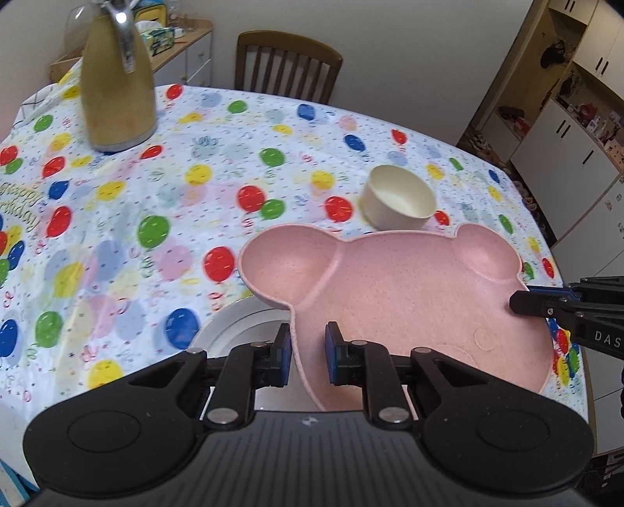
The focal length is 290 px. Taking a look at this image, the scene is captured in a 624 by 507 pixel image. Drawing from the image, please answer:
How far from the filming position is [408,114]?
1243mm

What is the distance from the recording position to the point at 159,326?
277mm

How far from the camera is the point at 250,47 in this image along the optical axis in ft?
3.21

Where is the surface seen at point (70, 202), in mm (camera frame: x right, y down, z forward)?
(-342, -82, 310)

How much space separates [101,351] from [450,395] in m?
0.32

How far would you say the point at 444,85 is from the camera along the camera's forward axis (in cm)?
108.5

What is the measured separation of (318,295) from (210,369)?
10.2 cm

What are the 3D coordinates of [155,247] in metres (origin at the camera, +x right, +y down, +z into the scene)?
(-0.189, -0.015, 0.327)

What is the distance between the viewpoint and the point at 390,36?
92.7 centimetres

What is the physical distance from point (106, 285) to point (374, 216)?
0.36m

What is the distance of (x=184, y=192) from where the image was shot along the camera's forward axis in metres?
0.38

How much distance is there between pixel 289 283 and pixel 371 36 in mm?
1243

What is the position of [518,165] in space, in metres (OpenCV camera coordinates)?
(1.971, -0.881, 2.115)

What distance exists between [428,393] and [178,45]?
1.07 meters

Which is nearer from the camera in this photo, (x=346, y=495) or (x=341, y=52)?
(x=346, y=495)

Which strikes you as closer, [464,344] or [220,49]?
[464,344]

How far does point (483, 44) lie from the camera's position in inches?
33.98

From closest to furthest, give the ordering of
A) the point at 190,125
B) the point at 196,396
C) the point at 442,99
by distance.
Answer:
the point at 196,396
the point at 190,125
the point at 442,99

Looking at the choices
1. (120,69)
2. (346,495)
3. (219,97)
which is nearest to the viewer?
(346,495)

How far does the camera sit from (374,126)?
58.8cm

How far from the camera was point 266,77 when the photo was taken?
1096 millimetres

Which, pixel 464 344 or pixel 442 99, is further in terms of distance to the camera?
pixel 442 99

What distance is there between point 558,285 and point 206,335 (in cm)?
68.7
